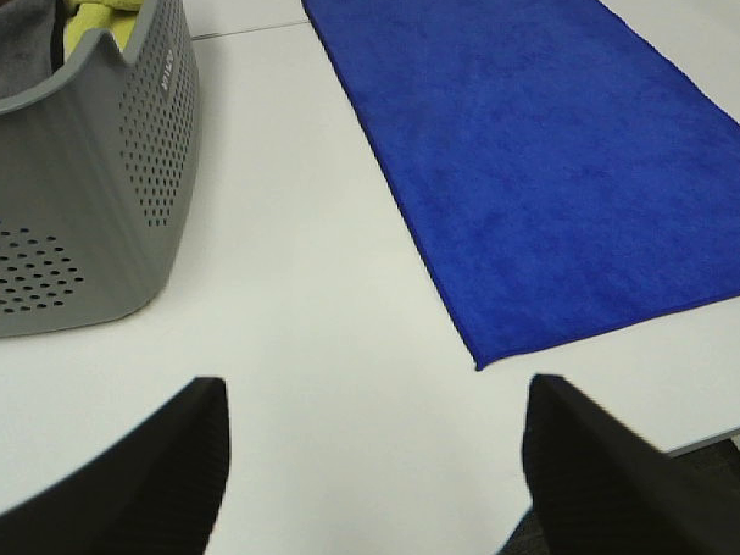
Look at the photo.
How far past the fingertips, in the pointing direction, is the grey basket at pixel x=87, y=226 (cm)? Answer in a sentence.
Measured along the approach axis, the fingertips are short of the grey basket at pixel x=87, y=226 by 25.1 cm.

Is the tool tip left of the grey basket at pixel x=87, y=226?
no

